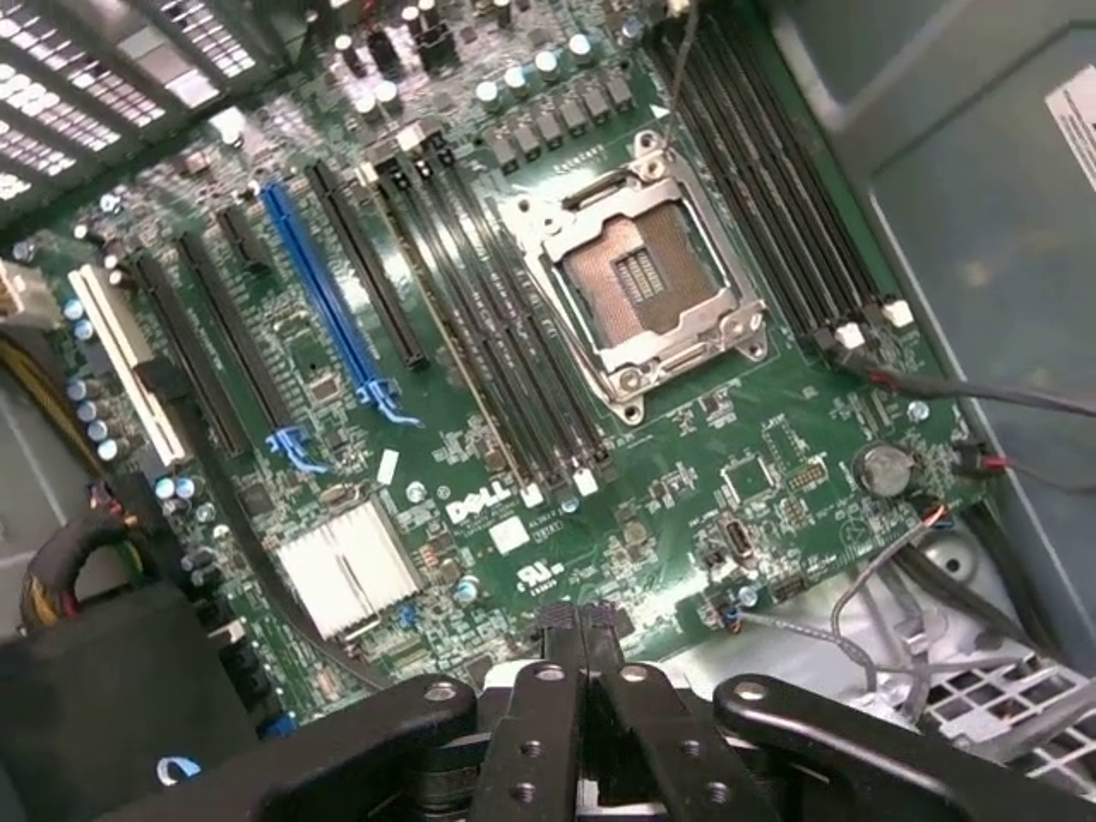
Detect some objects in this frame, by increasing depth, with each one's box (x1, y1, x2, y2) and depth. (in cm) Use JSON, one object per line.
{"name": "gray metal computer case", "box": [769, 0, 1096, 673], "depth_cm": 20.6}
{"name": "black cable", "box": [19, 509, 140, 630], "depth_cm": 21.3}
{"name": "black cable", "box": [832, 349, 1096, 418], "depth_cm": 22.7}
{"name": "black cable", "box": [997, 457, 1096, 495], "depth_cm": 24.4}
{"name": "black cable", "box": [0, 325, 104, 476], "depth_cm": 26.8}
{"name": "silver heatsink", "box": [277, 502, 421, 639], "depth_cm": 27.0}
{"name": "black cable", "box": [879, 555, 932, 724], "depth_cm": 27.1}
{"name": "green motherboard", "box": [33, 0, 980, 719], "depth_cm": 27.5}
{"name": "black cable", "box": [894, 545, 1036, 647], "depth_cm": 28.4}
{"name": "black cable", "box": [961, 502, 1062, 658], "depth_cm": 28.6}

